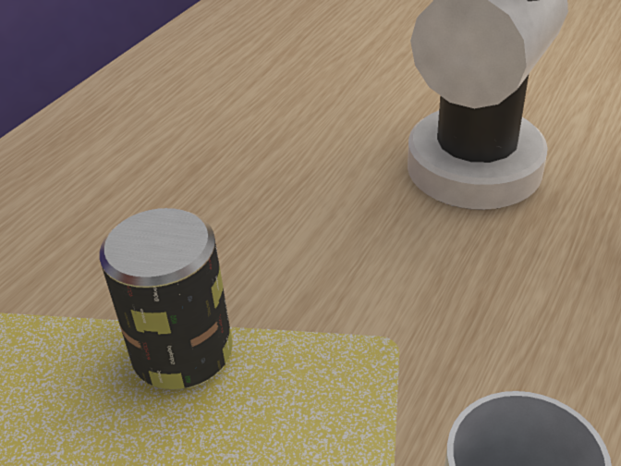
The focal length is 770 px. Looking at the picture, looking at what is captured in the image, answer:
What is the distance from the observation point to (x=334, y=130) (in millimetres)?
779

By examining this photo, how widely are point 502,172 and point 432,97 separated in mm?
189

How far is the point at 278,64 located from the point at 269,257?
32.7cm

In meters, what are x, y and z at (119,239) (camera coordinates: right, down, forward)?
(-0.123, 0.004, 0.496)

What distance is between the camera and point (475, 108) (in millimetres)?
635

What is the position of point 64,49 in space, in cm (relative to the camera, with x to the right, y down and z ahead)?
(-31.8, -23.7, 99.8)

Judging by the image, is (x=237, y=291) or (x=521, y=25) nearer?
(x=521, y=25)

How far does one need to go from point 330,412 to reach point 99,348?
0.597 feet

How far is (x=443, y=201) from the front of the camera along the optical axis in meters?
0.678

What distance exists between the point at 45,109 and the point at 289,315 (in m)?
0.414

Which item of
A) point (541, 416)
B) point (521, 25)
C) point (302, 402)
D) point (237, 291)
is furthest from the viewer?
point (237, 291)

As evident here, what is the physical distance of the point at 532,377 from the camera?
0.535m

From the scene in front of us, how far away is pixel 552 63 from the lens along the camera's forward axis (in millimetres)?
862

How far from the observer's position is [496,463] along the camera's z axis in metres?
0.464

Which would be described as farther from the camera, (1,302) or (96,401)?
(1,302)

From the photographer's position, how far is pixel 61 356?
0.569 metres

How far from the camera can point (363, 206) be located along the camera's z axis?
68.6cm
